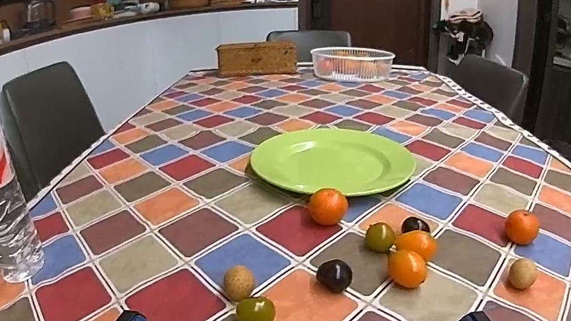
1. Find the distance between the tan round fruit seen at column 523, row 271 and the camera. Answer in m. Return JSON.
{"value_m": 0.292}
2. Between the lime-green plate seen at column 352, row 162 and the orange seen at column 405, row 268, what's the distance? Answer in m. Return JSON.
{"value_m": 0.254}
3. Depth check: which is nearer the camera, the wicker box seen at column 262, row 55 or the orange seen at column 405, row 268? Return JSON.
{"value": "orange"}
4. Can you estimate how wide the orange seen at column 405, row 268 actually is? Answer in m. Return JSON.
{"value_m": 0.033}
